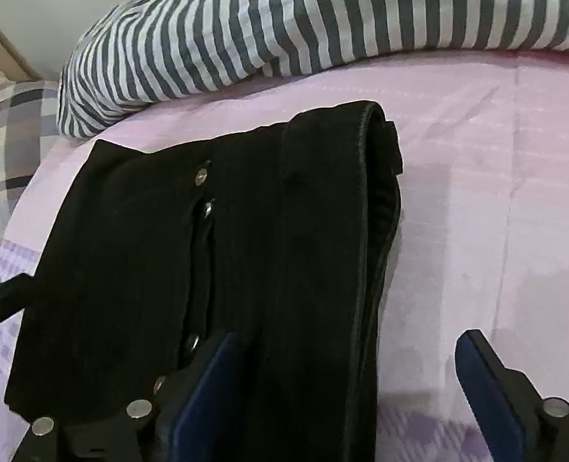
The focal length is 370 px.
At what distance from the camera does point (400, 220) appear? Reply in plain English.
The distance between the camera and point (400, 220) comes out to 18.5 centimetres.
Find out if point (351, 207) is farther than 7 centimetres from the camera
yes
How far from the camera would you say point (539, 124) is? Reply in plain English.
The depth of point (539, 124) is 17.6 centimetres.
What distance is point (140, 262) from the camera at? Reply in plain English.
Seen from the camera, point (140, 262) lies at a depth of 20.3 centimetres.
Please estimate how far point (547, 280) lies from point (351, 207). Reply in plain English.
The 3D distance between point (547, 280) and point (351, 207) comes to 10.3 centimetres.
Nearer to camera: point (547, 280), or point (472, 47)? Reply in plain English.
Of point (547, 280) and point (472, 47), the camera is closer to point (547, 280).
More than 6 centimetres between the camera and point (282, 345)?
yes
